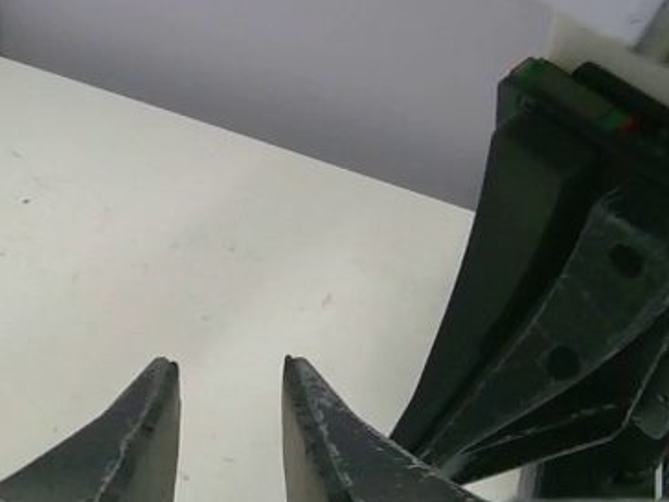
Work out whether pixel (118,210) or pixel (668,223) is the more distant one. Format: JSON
Answer:
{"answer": "pixel (118,210)"}
Estimate how far from the lens pixel (368,455) is. Give it in cm. Format: JSON
Answer:
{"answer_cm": 9.1}
How far into the scene is pixel (81,410), counting from the camera? Give it in cm. Format: JSON
Answer:
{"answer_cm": 43.8}
How far off is pixel (118,210) from pixel (668,223)? Give it in cm. Format: JSON
Answer:
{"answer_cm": 52.6}
What is the depth value of pixel (225,291)? Give it in cm. Format: JSON
Answer:
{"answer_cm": 55.7}
Work out how much farther pixel (317,30) lies from the camera than pixel (530,308) does. Give it in cm. Format: JSON
Answer:
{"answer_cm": 54.5}
